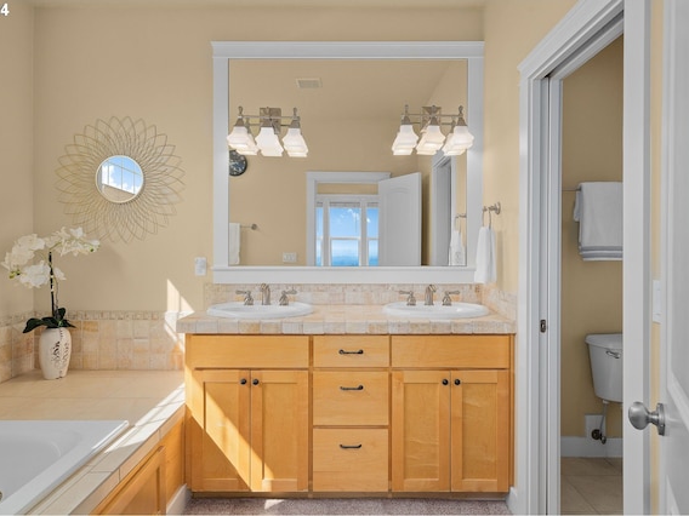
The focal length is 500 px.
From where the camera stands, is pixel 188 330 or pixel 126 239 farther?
pixel 126 239

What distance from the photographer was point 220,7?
9.33 feet

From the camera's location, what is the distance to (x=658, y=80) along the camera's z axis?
1.29m

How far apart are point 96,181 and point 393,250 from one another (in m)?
1.75

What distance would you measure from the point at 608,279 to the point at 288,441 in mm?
1949

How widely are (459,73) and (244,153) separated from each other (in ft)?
4.36

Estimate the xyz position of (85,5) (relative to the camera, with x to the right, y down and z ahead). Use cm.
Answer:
(-147, -144, 281)

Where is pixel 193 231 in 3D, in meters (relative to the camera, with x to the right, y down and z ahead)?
(-0.87, -0.15, 2.86)

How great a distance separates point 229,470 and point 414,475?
861 mm

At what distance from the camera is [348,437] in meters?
2.31

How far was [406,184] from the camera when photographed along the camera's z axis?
287 cm

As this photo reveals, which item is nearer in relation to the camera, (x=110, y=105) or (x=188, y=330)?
(x=188, y=330)

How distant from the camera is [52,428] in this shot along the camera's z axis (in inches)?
73.3

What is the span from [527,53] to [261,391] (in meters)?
1.95

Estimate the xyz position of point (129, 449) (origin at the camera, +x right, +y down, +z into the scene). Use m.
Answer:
(-0.76, 0.68, 1.75)

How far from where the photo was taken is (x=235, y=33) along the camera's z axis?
285cm

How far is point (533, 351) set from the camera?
2.17 meters

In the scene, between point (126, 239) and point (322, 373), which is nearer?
point (322, 373)

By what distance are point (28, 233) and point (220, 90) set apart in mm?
1344

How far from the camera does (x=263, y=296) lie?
9.01ft

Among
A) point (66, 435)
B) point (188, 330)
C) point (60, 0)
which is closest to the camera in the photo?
point (66, 435)

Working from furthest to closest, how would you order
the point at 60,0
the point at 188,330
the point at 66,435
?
the point at 60,0, the point at 188,330, the point at 66,435

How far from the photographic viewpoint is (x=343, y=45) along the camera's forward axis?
113 inches
